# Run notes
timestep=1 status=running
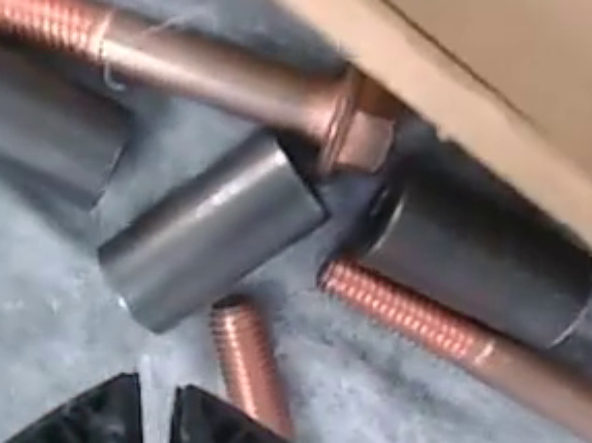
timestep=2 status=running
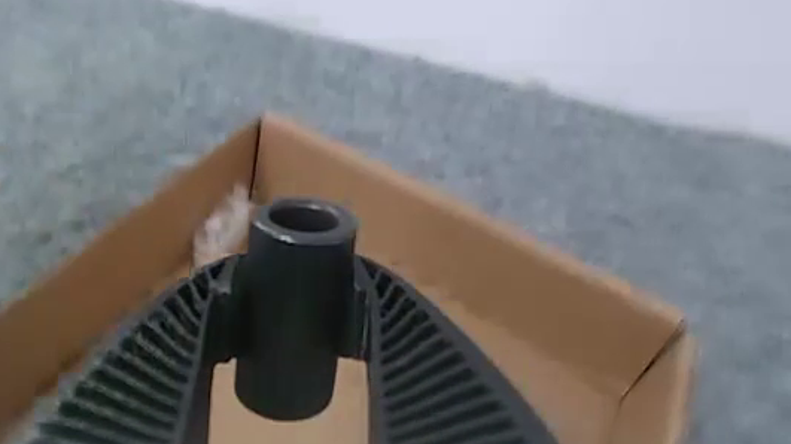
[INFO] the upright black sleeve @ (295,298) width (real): 2.1cm.
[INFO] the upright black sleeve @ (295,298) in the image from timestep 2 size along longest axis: 3.8cm.
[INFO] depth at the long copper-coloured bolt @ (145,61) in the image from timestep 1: 14.0cm.
